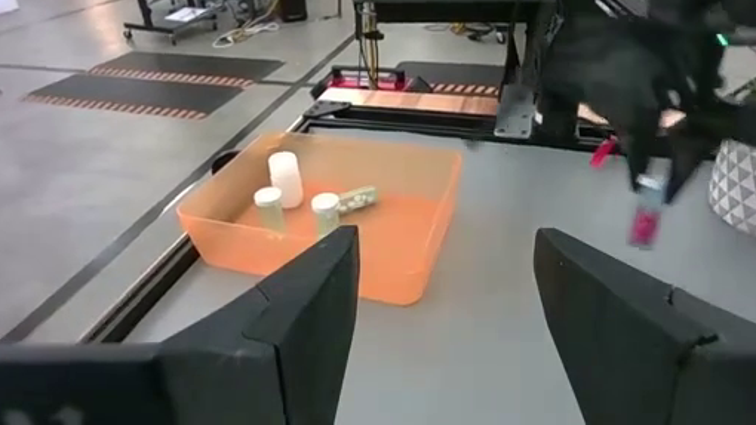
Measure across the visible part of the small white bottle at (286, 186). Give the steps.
Physical size ≈ 6.5 cm
Endpoints: (280, 153), (291, 207)
Size in pixels = sqrt((291 - 280)^2 + (207 - 153)^2) = 55 px
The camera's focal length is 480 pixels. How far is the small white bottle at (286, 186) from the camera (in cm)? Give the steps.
Distance from the camera = focal length * physical size / size in pixels = 480 * 6.5 / 55 = 56.7 cm
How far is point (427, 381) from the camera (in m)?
0.368
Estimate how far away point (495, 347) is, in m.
0.392
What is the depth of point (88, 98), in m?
2.983
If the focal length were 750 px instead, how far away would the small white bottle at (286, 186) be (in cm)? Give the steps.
Distance from the camera = focal length * physical size / size in pixels = 750 * 6.5 / 55 = 88.6 cm
